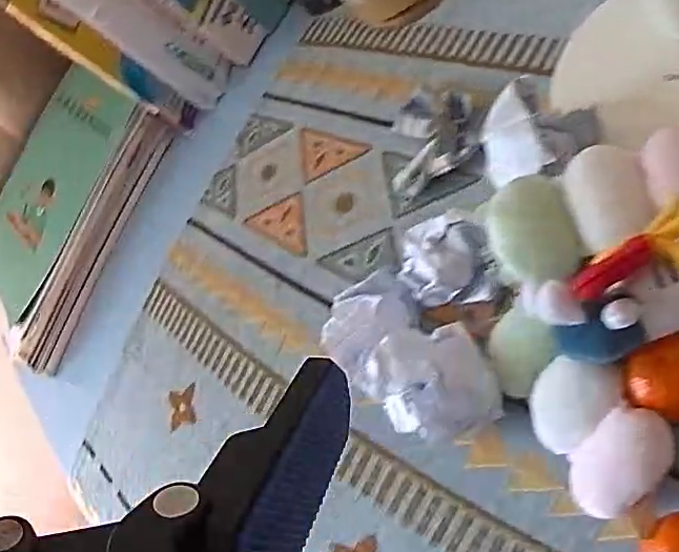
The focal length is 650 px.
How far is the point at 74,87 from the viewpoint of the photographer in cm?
71.3

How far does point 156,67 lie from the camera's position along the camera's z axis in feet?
1.877

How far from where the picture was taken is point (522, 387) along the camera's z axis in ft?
0.958

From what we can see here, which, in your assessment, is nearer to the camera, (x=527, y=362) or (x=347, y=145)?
(x=527, y=362)

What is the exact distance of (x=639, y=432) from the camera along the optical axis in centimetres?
23.7

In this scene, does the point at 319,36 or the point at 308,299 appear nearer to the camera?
the point at 308,299

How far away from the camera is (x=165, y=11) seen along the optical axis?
1.810 feet

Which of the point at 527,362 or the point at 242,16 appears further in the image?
the point at 242,16

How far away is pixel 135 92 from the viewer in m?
0.582

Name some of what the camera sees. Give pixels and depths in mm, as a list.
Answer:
- striped wrapper (437, 129): 404 mm
- oranges (669, 376): 240 mm

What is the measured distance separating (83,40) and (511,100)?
0.416m

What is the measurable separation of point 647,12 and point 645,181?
0.448 ft

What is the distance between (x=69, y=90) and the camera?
0.716 meters

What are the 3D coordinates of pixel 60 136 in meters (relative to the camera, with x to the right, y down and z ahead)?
(-0.331, -0.145, 0.693)

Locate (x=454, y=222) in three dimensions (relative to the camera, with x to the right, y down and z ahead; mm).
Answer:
(59, -27, 327)

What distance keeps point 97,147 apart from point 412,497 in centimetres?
48.6

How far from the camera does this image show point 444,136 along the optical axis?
0.393 metres

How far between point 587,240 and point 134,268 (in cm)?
45.3
